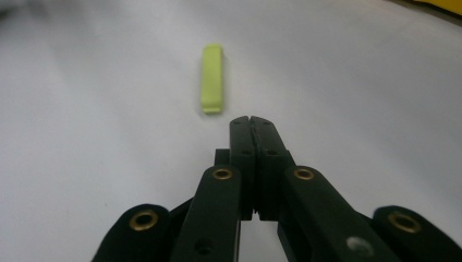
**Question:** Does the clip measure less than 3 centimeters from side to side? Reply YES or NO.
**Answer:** YES.

